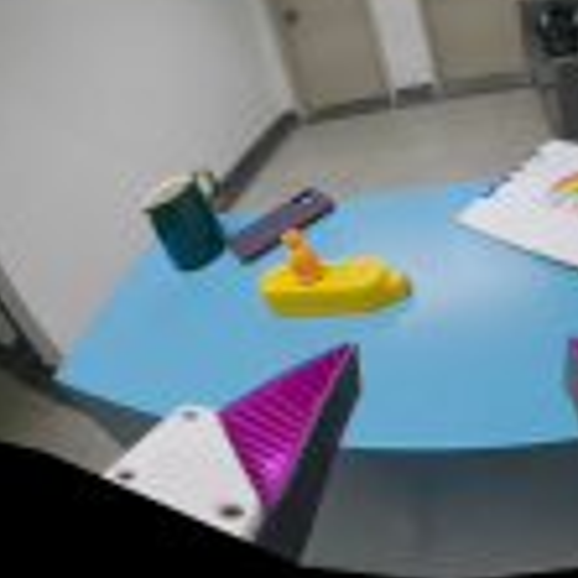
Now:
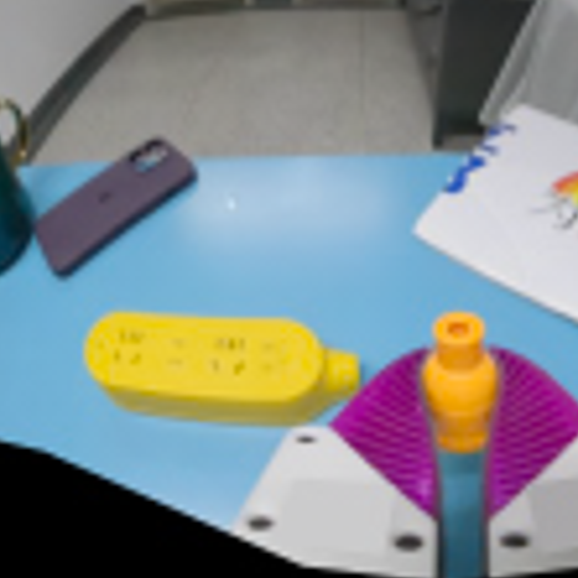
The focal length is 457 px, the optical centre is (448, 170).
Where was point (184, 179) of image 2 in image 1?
[327, 208]
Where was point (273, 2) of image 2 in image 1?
[416, 97]
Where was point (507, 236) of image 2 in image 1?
[514, 216]
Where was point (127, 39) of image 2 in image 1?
[284, 143]
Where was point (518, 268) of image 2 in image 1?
[515, 231]
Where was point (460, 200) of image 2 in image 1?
[492, 201]
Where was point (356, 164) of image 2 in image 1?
[432, 190]
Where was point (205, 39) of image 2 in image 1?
[358, 136]
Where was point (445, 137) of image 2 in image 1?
hidden
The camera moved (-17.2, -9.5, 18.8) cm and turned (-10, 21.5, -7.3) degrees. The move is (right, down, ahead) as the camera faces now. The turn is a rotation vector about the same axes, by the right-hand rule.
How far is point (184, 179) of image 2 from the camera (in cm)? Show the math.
In image 1: (327, 208)
Lens distortion: too large to triangulate
Depth ≈ 34.1 cm
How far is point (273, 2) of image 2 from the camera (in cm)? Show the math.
In image 1: (416, 97)
Lens distortion: too large to triangulate
Depth ≈ 311.5 cm
